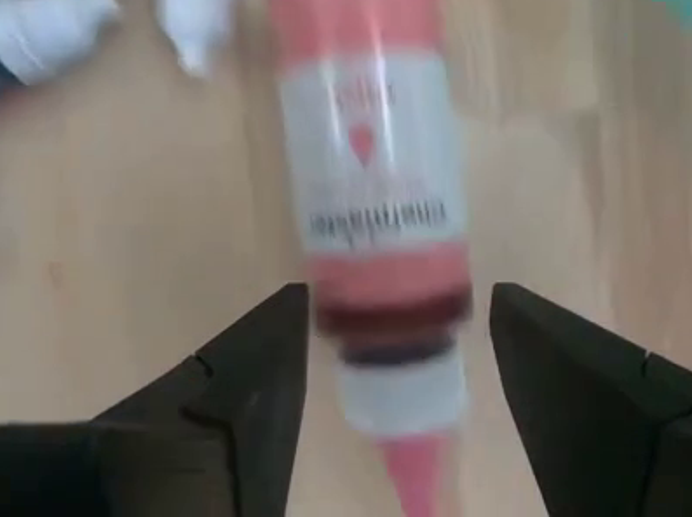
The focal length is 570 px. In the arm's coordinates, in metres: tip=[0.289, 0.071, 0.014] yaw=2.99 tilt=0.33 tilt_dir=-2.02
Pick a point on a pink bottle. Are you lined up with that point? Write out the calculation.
Pink bottle: at (373, 150)
Going straight down, the gripper lands at: (400, 302)
Gap right in the image ≈ -0.006 m
Gap up in the image ≈ 0.028 m
Image right, in the arm's axes = (cos(yaw), sin(yaw)) = (cos(2.99), sin(2.99)) = (-0.989, 0.151)
Image up, in the arm's axes = (-sin(yaw), cos(yaw)) = (-0.151, -0.989)
Move = gap right × image right + gap up × image up = -0.006 × (-0.989, 0.151) + 0.028 × (-0.151, -0.989) = (0.002, -0.029) m
New position = tip + move = (0.289, 0.071) + (0.002, -0.029) = (0.291, 0.042) m
Length of the move = √(0.002² + (-0.029)²) = 0.029 m
Lined up (within 0.02 m)? 0.029 ≥ 0.02, so no
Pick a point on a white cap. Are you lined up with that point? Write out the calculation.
White cap: at (40, 23)
Going straight down, the gripper lands at: (400, 302)
Gap right in the image ≈ -0.071 m
Gap up in the image ≈ 0.055 m
Image right, in the arm's axes = (cos(yaw), sin(yaw)) = (cos(2.99), sin(2.99)) = (-0.989, 0.151)
Image up, in the arm's axes = (-sin(yaw), cos(yaw)) = (-0.151, -0.989)
Move = gap right × image right + gap up × image up = -0.071 × (-0.989, 0.151) + 0.055 × (-0.151, -0.989) = (0.062, -0.065) m
New position = tip + move = (0.289, 0.071) + (0.062, -0.065) = (0.351, 0.006) m
Length of the move = √(0.062² + (-0.065)²) = 0.090 m
Lined up (within 0.02 m)? 0.090 ≥ 0.02, so no
